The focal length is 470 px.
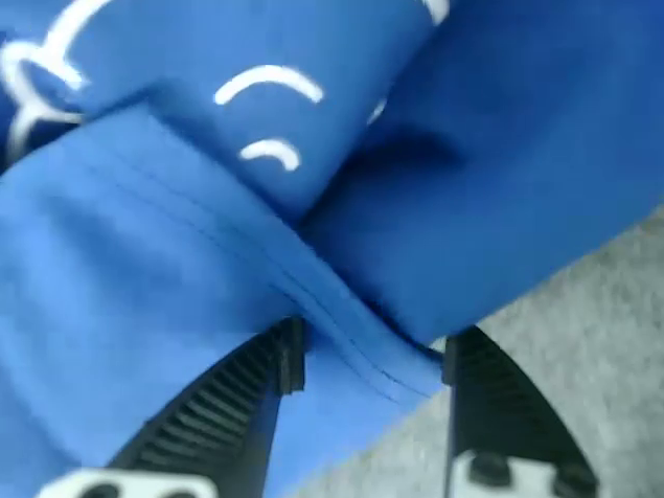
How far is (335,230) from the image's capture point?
12.2 cm

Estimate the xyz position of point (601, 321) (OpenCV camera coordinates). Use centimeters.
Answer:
(8.1, 2.2, 14.2)

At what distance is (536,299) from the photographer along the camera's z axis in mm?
144

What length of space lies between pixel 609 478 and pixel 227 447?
0.133 metres

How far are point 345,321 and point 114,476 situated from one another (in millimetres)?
61

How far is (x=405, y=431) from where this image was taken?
159 mm

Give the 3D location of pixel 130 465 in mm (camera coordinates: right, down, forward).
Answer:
(-34, 36, 80)

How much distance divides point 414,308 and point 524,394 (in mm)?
32

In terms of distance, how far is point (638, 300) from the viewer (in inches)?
5.49

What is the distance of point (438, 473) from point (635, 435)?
6.3 centimetres

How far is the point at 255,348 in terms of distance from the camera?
0.378 feet

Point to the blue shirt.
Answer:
(156, 261)

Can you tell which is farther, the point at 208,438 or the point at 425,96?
the point at 425,96

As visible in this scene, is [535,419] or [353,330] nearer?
[535,419]

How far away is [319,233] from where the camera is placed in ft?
0.404

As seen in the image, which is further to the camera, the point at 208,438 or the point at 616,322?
the point at 616,322

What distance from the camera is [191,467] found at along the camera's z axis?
0.081 m

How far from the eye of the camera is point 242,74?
0.104 m
